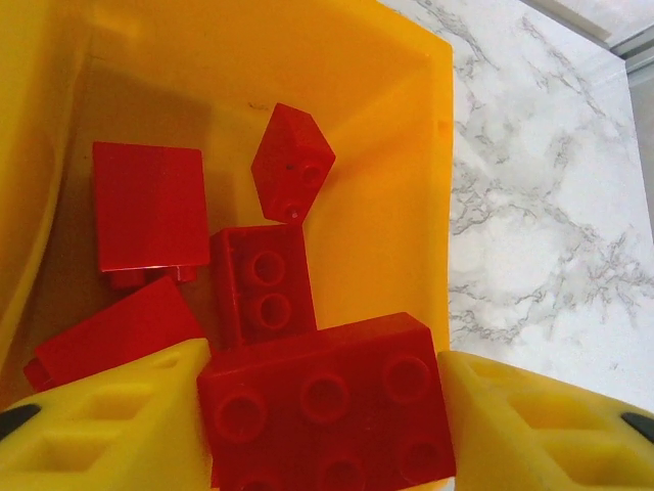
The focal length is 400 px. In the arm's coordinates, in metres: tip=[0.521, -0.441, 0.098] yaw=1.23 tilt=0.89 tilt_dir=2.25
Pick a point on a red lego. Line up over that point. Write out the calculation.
Red lego: at (337, 408)
Where the gripper would land: (329, 368)
Gap right in the picture ≈ -0.007 m
Gap up in the picture ≈ -0.007 m
Picture right, in the arm's axes = (cos(yaw), sin(yaw)) = (cos(1.23), sin(1.23)) = (0.334, 0.942)
Picture up, in the arm's axes = (-sin(yaw), cos(yaw)) = (-0.942, 0.334)
Move = gap right × picture right + gap up × picture up = -0.007 × (0.334, 0.942) + (-0.007) × (-0.942, 0.334) = (0.004, -0.009) m
New position = tip + move = (0.521, -0.441) + (0.004, -0.009) = (0.525, -0.450) m
Length of the move = √(0.004² + (-0.009)²) = 0.010 m
Lined up already (within 0.02 m)? 0.010 < 0.02, so yes
